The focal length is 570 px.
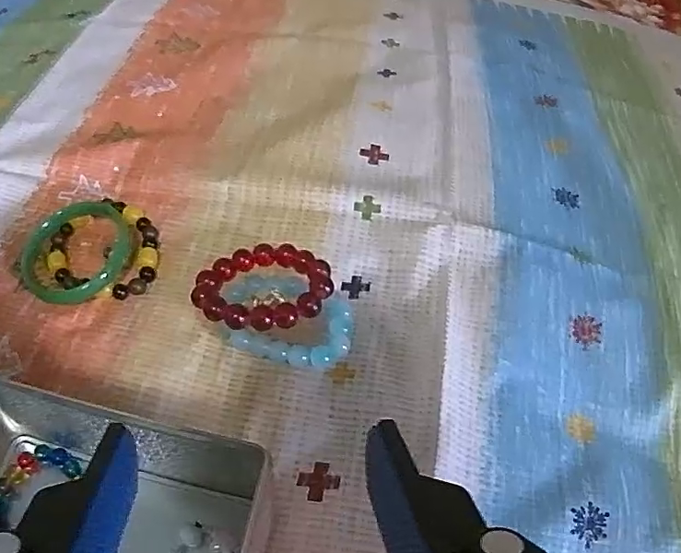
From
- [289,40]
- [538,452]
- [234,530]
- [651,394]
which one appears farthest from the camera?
[289,40]

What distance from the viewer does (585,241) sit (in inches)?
14.12

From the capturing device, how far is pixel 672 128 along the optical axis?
1.542 ft

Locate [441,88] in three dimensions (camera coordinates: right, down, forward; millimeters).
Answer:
(87, -155, 450)

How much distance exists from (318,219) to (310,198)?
0.02m

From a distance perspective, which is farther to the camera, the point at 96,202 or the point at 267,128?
the point at 267,128

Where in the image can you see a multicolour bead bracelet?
(28,475)

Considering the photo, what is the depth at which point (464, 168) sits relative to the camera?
1.272 feet

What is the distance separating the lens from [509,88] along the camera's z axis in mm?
465

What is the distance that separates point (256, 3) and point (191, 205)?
29.7cm

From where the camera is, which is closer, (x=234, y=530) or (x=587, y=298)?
(x=234, y=530)

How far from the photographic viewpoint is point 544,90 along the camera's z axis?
18.52 inches

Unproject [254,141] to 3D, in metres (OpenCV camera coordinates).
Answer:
(-0.059, -0.096, 0.392)

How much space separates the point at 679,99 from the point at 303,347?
1.642ft

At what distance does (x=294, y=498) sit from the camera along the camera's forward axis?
24.4 centimetres

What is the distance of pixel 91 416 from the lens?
0.20m

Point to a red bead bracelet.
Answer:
(263,290)

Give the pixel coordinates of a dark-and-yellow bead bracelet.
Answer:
(147, 253)

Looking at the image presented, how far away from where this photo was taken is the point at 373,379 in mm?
283

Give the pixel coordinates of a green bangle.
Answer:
[41, 276]

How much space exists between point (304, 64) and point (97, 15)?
9.59 inches
